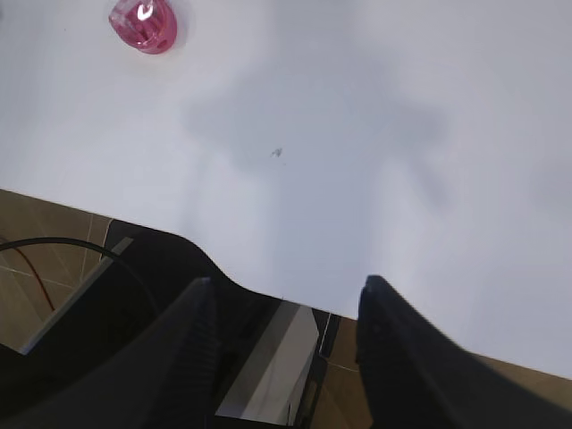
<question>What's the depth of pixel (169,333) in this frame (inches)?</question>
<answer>3.4 in</answer>
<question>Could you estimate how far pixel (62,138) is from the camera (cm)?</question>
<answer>32.0 cm</answer>
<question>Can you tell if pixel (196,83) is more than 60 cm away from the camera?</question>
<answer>No</answer>
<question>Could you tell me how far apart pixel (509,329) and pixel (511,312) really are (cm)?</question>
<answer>1.1 cm</answer>
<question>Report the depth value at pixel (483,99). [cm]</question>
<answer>27.1 cm</answer>
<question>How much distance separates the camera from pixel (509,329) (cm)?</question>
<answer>27.8 cm</answer>
